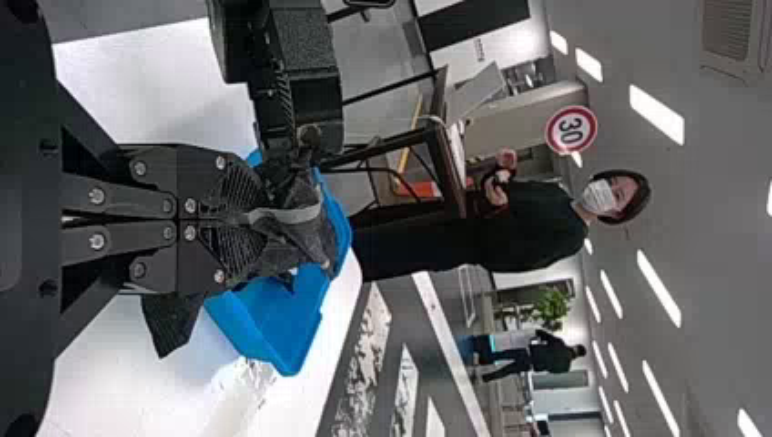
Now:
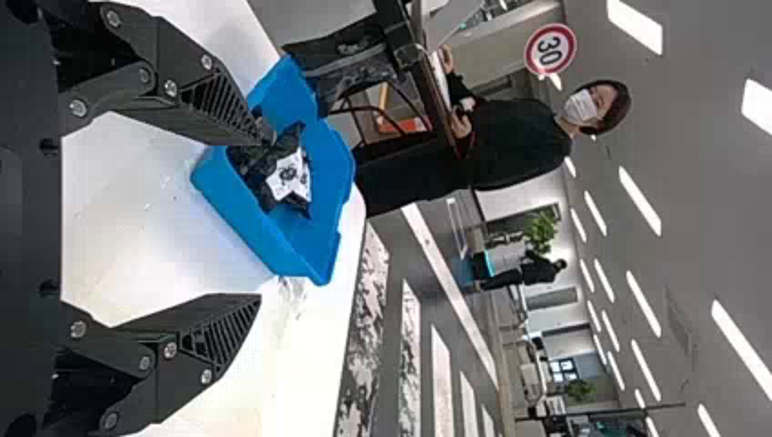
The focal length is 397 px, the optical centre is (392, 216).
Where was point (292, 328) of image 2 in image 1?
[251, 420]
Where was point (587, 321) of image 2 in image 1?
[598, 409]
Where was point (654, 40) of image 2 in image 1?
[676, 132]
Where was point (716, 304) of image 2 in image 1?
[743, 414]
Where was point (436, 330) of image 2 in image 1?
[432, 403]
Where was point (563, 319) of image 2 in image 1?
[572, 404]
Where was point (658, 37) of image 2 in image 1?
[680, 129]
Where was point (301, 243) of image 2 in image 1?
[278, 321]
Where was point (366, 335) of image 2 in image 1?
[356, 403]
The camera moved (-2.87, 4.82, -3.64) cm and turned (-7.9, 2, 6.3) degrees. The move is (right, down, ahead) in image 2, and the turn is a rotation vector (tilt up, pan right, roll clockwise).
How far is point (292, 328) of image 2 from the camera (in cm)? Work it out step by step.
In image 1: (251, 420)
Lens distortion: small
With the camera's turn undone = (251, 420) rotated by (7.9, -2, -6.3) degrees = (264, 371)
Parallax in y = 371 - 328 = 43 px
Pixels from centre = 371 - 216 = 155 px
Depth = (focal length * move down - pixels from centre * move ahead) / parallax = (397 * 4.82 - 155 * (-3.64)) / 43 = (1913.54 - (-564.2)) / 43 = 2477.74 / 43 = 57.6 cm
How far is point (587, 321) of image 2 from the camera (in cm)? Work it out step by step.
In image 1: (598, 409)
Lens distortion: small
With the camera's turn undone = (598, 409) rotated by (7.9, -2, -6.3) degrees = (587, 322)
Parallax in y = 322 - 321 = 1 px, too small to triangulate
Depth by eye ≈ 815.7 cm
